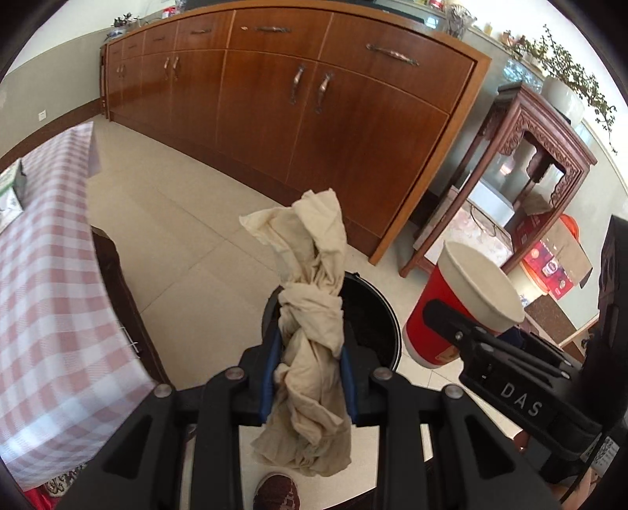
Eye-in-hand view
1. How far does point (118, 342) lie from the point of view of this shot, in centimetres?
Approximately 10.4 cm.
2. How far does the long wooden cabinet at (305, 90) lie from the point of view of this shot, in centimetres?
Approximately 55.6 cm.
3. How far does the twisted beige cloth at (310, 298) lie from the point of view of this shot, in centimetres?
Approximately 10.5 cm.
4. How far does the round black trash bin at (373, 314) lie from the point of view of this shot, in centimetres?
Approximately 45.0 cm.
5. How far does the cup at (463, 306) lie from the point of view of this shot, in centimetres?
Approximately 11.0 cm.
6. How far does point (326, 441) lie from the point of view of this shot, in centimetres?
Approximately 8.4 cm.
